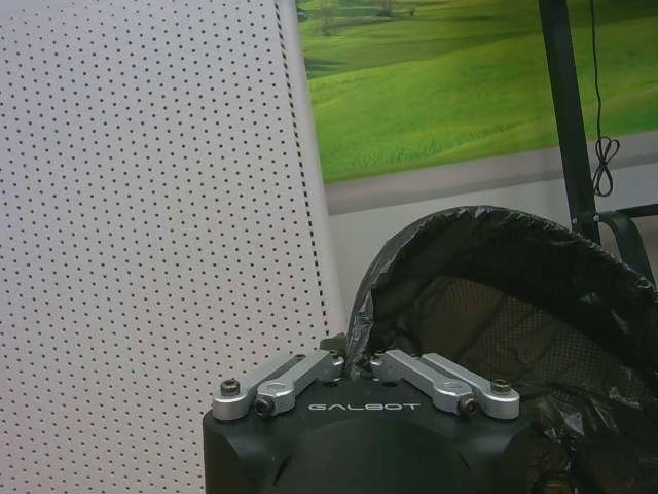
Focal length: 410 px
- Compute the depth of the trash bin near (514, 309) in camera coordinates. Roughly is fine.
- 11 inches
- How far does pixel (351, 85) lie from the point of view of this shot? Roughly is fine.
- 43 inches
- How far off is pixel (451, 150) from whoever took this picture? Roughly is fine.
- 43 inches
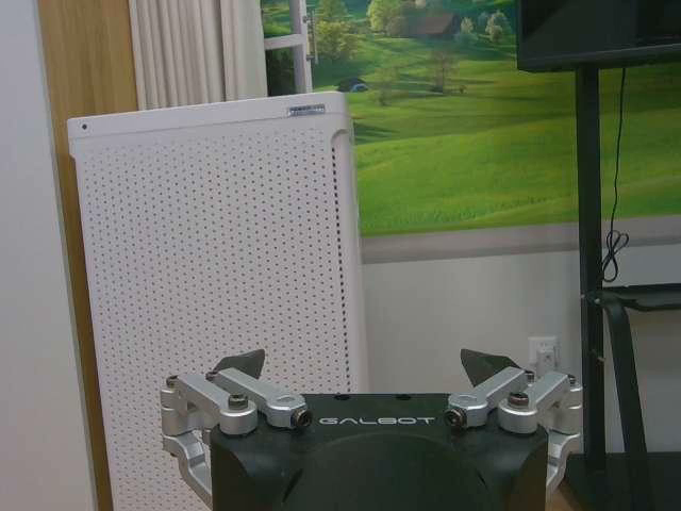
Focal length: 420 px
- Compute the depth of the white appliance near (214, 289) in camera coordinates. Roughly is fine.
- 33 inches
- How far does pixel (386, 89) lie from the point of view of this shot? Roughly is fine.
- 50 inches
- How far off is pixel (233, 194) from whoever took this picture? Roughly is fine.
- 32 inches
